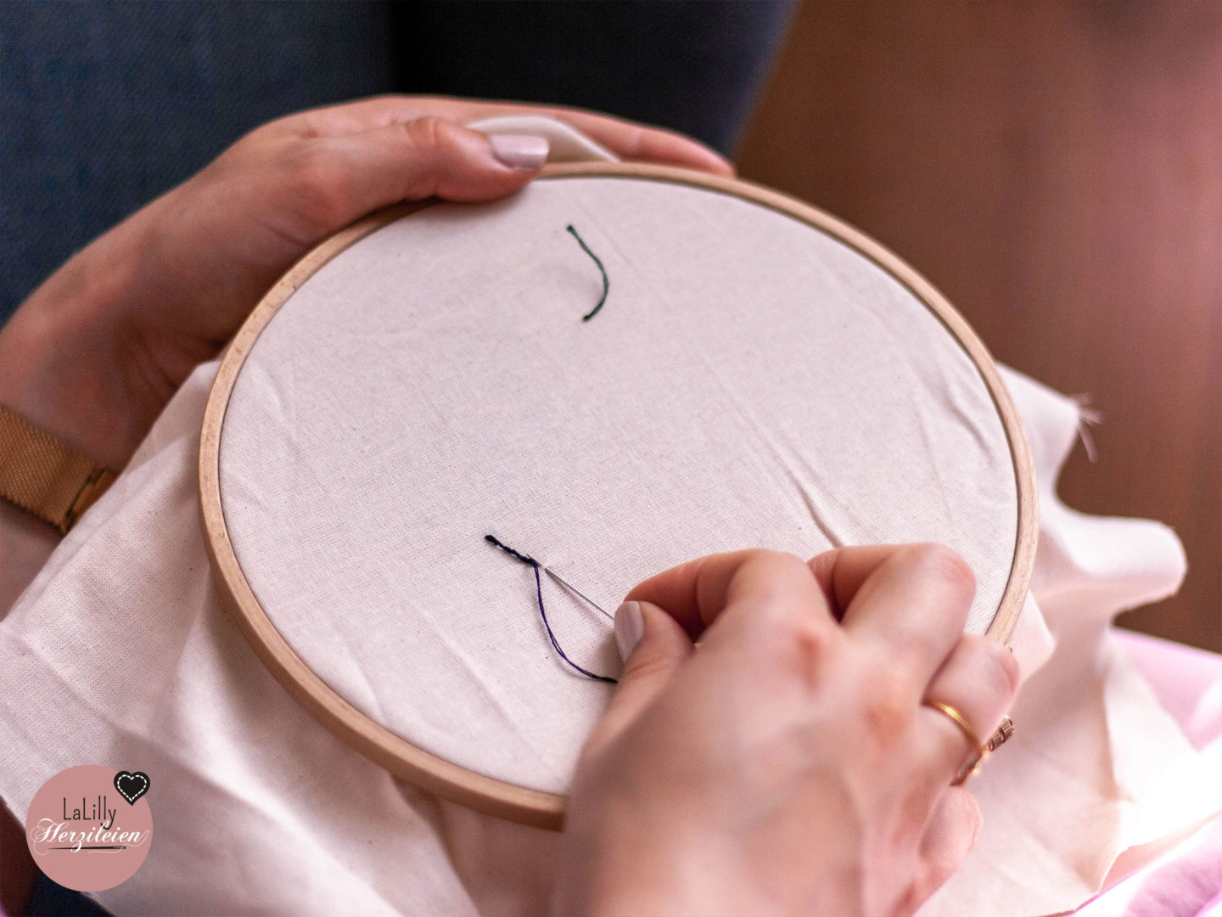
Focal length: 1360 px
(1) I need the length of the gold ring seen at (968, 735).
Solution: 0.018 meters
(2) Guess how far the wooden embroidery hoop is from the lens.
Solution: 0.316 meters
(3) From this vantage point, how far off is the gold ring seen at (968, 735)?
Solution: 0.297 meters
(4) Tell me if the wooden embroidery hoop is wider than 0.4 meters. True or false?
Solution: false
